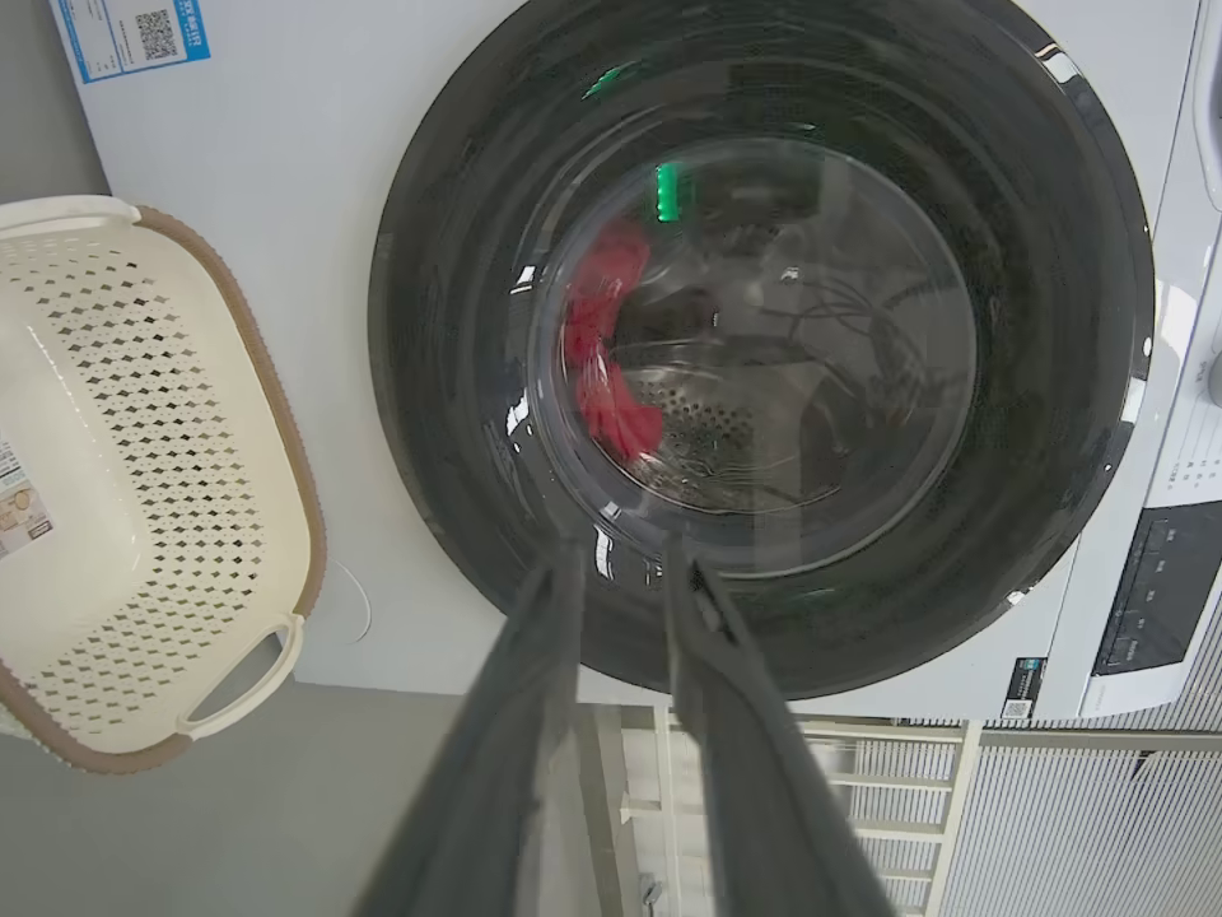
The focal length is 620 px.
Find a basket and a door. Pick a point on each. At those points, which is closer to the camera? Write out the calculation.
Basket: at (260, 382), depth ≈ 41.2 cm
Door: at (439, 317), depth ≈ 36.5 cm
Comparison: 36.5 < 41.2
Closer: door
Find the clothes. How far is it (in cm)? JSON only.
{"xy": [596, 368], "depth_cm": 47.6}
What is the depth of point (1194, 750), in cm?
139.2
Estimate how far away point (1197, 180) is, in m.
0.290
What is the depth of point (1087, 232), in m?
0.287
